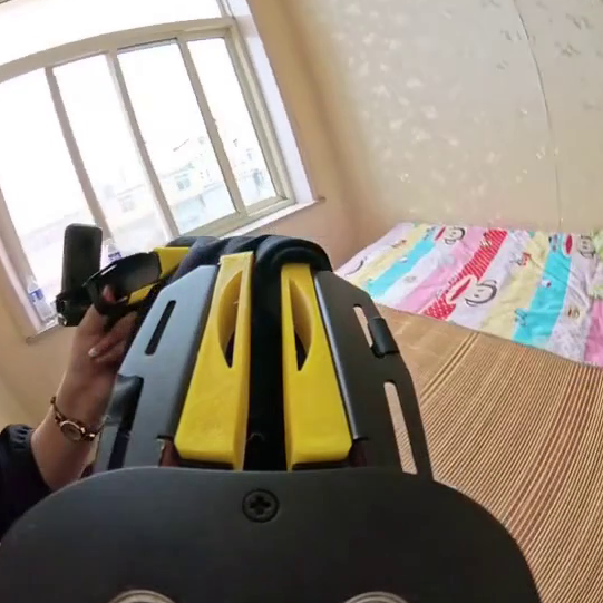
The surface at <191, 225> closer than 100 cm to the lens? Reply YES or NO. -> NO
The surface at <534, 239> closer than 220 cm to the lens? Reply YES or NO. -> YES
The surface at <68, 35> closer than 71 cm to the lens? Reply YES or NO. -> NO
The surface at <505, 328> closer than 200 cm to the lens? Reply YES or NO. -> YES
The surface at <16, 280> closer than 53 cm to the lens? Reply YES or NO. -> NO
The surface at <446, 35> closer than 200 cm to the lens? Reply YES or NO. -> YES
